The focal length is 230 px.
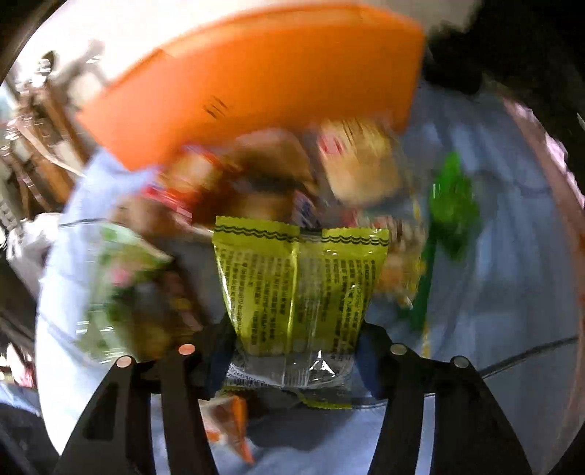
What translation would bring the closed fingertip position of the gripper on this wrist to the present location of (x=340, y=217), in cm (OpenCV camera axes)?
(2.9, -5.6, 1.4)

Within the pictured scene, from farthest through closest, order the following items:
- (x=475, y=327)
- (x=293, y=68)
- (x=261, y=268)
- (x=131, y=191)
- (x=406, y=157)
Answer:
(x=131, y=191) > (x=406, y=157) > (x=293, y=68) > (x=475, y=327) > (x=261, y=268)

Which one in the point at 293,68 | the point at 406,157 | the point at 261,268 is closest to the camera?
the point at 261,268

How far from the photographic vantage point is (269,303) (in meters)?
0.085

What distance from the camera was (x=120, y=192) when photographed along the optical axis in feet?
0.693

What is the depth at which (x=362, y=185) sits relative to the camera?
0.471ft

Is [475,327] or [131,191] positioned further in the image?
[131,191]

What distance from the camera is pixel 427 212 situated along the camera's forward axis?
0.142 metres

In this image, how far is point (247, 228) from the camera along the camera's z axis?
0.087 metres

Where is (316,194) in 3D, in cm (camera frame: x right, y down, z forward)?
(1.5, -3.6, 14.9)

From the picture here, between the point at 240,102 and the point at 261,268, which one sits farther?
the point at 240,102

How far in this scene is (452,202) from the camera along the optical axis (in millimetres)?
126

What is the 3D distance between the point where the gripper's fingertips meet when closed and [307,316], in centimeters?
4.5

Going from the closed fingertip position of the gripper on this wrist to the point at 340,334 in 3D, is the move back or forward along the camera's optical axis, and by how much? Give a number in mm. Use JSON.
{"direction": "back", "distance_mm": 43}

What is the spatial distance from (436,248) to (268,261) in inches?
4.52

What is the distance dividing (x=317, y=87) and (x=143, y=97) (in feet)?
0.521

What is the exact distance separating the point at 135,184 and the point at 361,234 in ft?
0.836

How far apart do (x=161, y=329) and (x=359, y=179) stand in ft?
0.551

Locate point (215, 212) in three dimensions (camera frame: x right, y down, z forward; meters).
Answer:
(-0.053, -0.024, 0.145)

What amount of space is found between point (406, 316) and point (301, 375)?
0.072m

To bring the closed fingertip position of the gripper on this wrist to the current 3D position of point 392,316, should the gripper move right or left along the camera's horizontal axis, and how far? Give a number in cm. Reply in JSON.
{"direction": "right", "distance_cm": 5.7}

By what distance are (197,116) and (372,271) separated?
20.2 centimetres

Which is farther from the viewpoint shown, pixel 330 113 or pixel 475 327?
pixel 330 113

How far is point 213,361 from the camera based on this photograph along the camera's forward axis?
0.230 ft

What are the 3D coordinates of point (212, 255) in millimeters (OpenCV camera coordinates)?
(-58, 5, 154)

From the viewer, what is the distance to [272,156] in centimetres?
15.2

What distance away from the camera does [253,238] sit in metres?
0.086
